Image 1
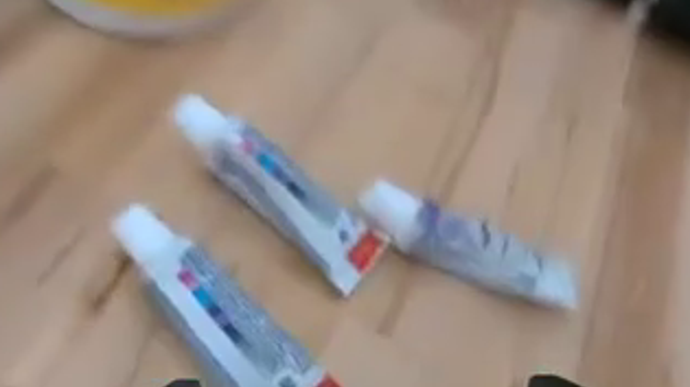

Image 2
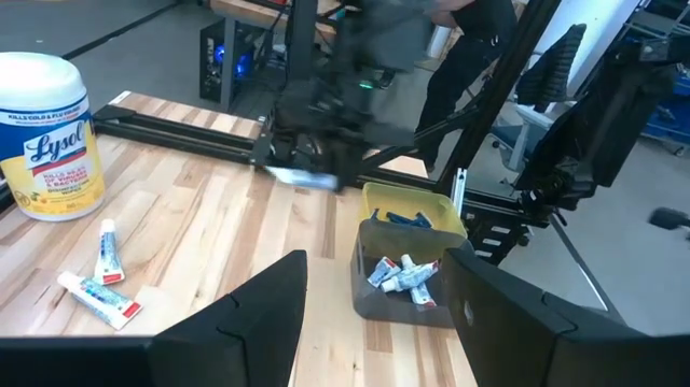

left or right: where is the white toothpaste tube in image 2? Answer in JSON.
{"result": "left"}
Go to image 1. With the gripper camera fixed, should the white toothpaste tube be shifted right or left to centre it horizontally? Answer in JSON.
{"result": "left"}
